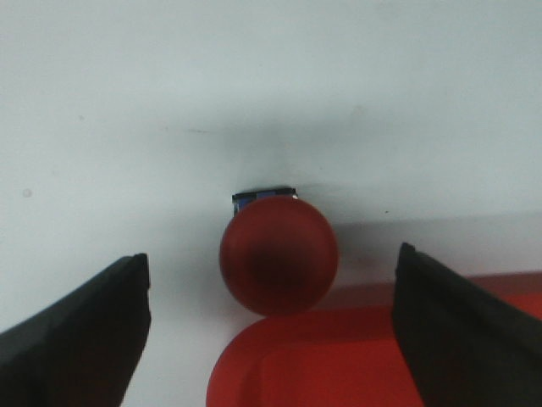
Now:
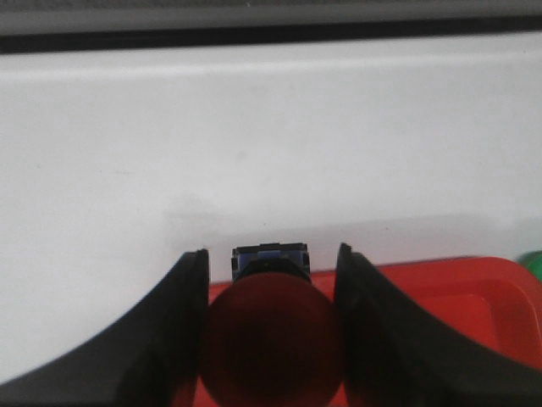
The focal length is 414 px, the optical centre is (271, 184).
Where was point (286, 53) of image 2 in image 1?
out of view
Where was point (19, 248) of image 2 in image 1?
[65, 226]
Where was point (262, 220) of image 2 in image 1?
[382, 201]
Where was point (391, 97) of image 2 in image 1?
out of view
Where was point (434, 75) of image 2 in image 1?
out of view
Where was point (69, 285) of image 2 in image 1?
hidden
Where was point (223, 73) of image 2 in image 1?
out of view
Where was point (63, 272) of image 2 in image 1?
hidden
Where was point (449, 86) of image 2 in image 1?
out of view
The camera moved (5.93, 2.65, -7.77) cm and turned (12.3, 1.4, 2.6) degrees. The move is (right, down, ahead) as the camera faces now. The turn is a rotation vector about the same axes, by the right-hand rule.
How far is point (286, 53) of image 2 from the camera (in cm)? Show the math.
Same point in image 1: out of view, so can't triangulate
Depth by eye ≈ 31.5 cm
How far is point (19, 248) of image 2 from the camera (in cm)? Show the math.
Same point in image 1: (65, 226)
Lens distortion: small
With the camera's turn undone = (65, 226) rotated by (-12.3, -1.4, -2.6) degrees = (46, 331)
Disparity in y = 331 - 248 = 83 px
Pixels from centre = 331 - 184 = 147 px
Depth = (focal length * move down - pixels from centre * move ahead) / disparity = (414 * 2.65 - 147 * (-7.77)) / 83 = (1097.1 - (-1142.19)) / 83 = 2239.29 / 83 = 27.0 cm
